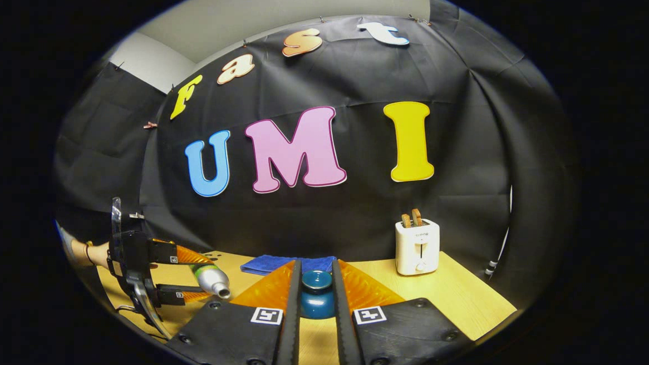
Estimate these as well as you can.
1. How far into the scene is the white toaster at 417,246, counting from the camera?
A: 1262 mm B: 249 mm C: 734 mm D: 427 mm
D
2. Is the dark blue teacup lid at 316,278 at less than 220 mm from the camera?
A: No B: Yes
B
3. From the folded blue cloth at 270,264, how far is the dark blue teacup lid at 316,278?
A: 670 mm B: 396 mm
A
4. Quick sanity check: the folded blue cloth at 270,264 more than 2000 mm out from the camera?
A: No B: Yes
A
